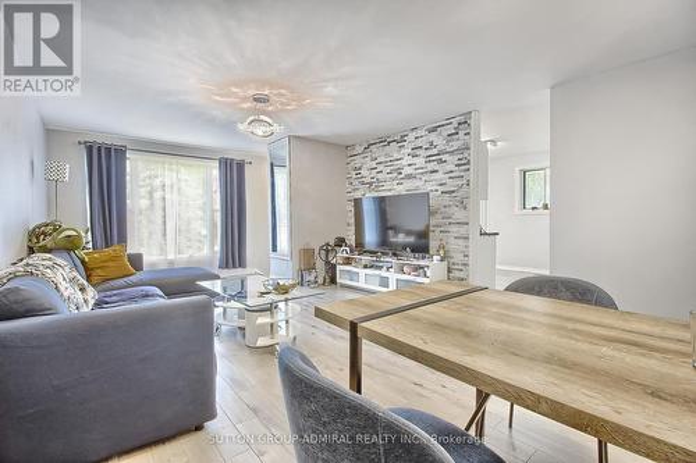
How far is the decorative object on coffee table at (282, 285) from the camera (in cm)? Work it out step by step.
Edge pixels: (262, 285), (297, 286)
True size ≈ 30.3 cm
Size in pixels = √((297 − 262)² + (286 − 285)²) = 35 px
Focal length ≈ 330 px
Depth = focal length × true size / size in pixels = 330 × 30.3 / 35 = 285.7 cm
